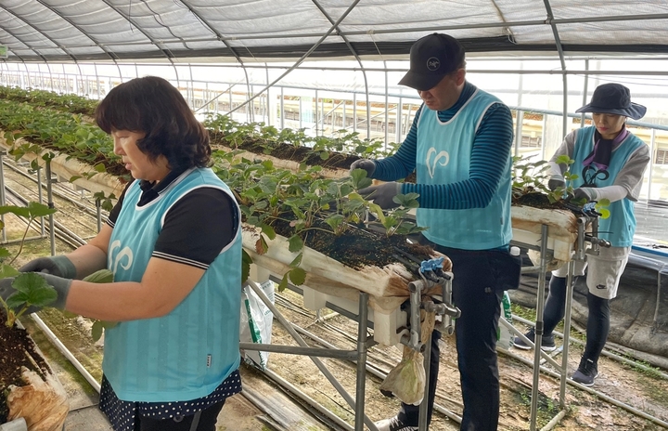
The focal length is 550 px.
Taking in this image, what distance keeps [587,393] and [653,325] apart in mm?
991

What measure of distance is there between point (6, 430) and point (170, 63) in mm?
10423

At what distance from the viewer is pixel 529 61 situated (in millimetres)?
5309

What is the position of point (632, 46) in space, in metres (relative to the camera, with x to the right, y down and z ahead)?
(2.02, -1.14, 3.73)

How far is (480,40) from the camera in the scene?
455cm

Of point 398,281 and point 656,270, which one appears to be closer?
point 398,281

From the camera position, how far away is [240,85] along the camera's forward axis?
1095cm

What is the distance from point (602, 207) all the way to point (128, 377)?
253 cm

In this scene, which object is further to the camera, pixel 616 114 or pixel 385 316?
pixel 616 114

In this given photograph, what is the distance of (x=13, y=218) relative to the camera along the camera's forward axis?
6.36 meters

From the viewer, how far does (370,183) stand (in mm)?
1924

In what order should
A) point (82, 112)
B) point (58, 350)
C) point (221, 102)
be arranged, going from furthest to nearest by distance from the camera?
point (221, 102) > point (82, 112) > point (58, 350)

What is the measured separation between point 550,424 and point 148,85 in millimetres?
2620

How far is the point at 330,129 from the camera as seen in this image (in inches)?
375

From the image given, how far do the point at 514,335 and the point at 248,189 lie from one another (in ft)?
7.49

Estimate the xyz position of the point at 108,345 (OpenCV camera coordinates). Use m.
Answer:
(-0.57, 0.33, 1.39)

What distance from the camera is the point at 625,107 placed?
301cm

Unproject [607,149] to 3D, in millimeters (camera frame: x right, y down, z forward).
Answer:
(1547, -376, 3123)

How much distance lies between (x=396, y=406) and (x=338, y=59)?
4488mm

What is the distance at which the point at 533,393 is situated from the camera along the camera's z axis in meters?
2.64

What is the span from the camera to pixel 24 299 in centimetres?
115

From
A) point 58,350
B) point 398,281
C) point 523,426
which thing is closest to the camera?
point 398,281
